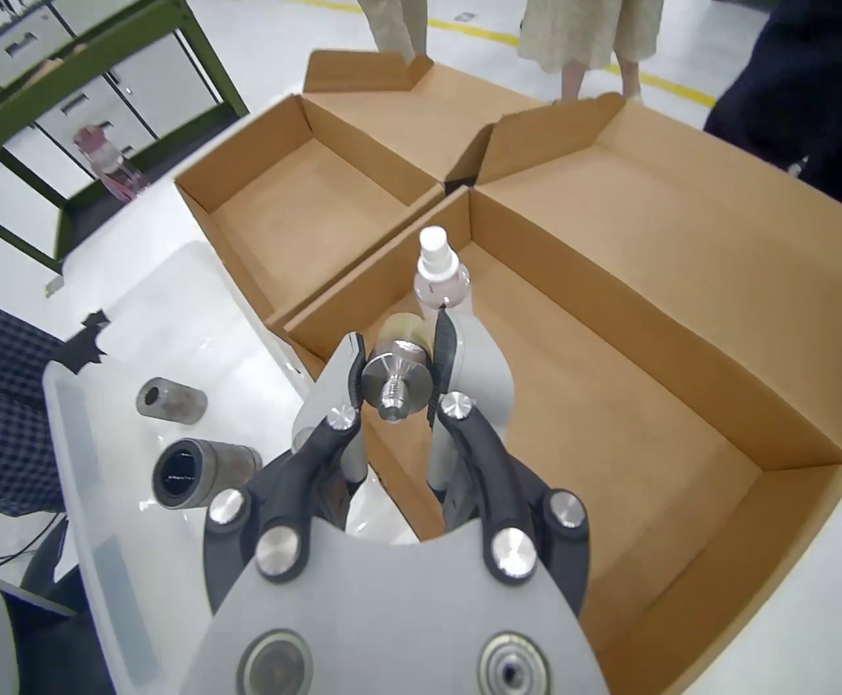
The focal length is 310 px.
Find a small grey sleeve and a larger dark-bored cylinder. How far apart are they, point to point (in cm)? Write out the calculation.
Small grey sleeve: at (172, 398), depth ≈ 29.3 cm
Larger dark-bored cylinder: at (198, 470), depth ≈ 22.6 cm
Difference in the image plane ≈ 8.0 cm
Depth difference = 29.3 - 22.6 = 6.7 cm
Total distance = sqrt(difference in the image plane^2 + depth difference^2) = sqrt(8.0^2 + 6.7^2) = 10.4 cm
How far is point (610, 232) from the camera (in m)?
0.24
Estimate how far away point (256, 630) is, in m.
0.05
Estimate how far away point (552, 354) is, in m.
0.27
